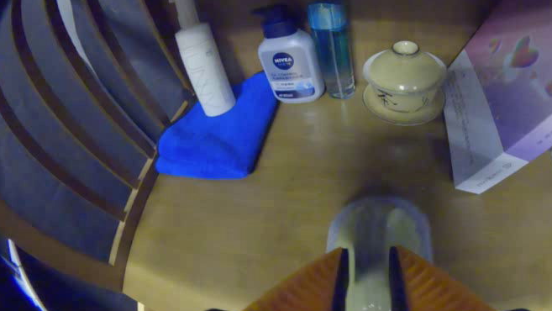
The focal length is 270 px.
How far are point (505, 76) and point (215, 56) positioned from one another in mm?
294

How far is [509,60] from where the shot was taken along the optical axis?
0.443 ft

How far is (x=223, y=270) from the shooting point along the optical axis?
220 millimetres

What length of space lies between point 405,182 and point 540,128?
0.13 meters

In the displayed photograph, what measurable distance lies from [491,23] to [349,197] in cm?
23.5

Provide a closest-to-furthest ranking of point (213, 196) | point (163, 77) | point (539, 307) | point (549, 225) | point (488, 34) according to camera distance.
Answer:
point (539, 307) → point (549, 225) → point (488, 34) → point (213, 196) → point (163, 77)

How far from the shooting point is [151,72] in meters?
0.31

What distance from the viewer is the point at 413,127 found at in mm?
242

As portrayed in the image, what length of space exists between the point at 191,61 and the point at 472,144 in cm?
30.3

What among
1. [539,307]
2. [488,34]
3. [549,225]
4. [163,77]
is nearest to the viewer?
[539,307]

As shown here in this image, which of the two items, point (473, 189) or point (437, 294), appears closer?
point (437, 294)

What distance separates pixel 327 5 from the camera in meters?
0.20

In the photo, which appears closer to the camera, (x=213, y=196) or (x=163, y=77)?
(x=213, y=196)

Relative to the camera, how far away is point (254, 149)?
0.918 feet

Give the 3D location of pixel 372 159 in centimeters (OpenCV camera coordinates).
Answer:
(8.8, 0.4, 23.7)

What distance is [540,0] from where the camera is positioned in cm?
9.2

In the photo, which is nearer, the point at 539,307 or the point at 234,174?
the point at 539,307

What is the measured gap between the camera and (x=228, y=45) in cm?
31.0

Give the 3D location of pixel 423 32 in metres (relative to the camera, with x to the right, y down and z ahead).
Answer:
(0.139, -0.147, 0.218)

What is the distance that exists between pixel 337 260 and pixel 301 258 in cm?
9.0

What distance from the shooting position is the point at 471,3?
0.17m

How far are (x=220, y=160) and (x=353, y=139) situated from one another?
5.39 inches

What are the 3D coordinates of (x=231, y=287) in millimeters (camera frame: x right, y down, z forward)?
(-50, 128, 208)
